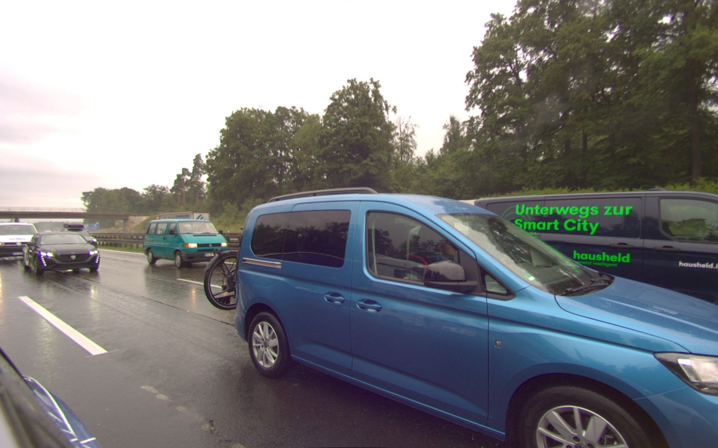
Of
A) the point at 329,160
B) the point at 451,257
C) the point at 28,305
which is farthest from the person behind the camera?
the point at 329,160

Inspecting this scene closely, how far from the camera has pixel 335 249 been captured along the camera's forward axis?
3.16 meters

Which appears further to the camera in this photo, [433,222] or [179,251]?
[179,251]

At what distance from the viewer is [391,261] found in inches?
138

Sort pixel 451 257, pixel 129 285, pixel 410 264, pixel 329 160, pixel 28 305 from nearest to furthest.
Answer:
pixel 451 257 < pixel 410 264 < pixel 28 305 < pixel 129 285 < pixel 329 160

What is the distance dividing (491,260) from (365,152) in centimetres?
5701

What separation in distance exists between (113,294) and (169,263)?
579cm

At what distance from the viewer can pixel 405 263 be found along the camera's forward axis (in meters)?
3.83

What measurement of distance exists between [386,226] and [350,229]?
0.50 meters

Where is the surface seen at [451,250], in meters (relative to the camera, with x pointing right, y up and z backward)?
(0.66, -0.18, -2.53)

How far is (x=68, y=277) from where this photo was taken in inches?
504

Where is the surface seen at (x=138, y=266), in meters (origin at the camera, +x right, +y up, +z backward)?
(-9.08, -1.81, -15.78)

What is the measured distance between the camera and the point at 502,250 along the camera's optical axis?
371cm

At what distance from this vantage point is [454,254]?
253cm

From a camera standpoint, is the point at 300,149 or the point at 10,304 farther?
the point at 300,149

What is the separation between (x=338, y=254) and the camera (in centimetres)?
322

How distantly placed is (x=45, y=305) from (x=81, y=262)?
6.64 meters

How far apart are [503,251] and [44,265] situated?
48.4ft

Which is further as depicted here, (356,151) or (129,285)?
(356,151)

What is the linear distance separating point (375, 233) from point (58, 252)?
14.0 metres

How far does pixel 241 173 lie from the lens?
254 ft

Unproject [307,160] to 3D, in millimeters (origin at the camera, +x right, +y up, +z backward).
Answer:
(-8089, 10620, -65298)

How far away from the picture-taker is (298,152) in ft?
250
